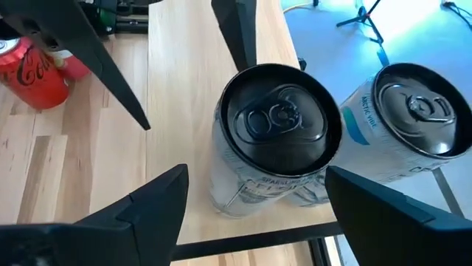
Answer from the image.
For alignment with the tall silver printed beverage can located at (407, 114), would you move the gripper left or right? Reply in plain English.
The side of the gripper that the tall silver printed beverage can located at (407, 114) is on is the right.
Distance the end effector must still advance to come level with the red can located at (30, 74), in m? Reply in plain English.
The fingertips would come level with the red can located at (30, 74) after a forward move of 0.234 m.
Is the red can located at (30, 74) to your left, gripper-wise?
Yes.
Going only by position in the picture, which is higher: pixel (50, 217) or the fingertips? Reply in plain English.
In the picture, the fingertips appear higher than pixel (50, 217).
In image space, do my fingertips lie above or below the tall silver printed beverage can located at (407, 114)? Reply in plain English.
In the shot, the fingertips are below the tall silver printed beverage can located at (407, 114).
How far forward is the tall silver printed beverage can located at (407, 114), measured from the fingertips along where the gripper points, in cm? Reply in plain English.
To be level with the tall silver printed beverage can located at (407, 114), the gripper must still advance 1.4 cm.
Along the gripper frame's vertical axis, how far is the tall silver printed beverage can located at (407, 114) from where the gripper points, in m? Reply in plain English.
The TCP, moving up or down in the gripper's own frame to center on the tall silver printed beverage can located at (407, 114), needs to go 0.024 m up.
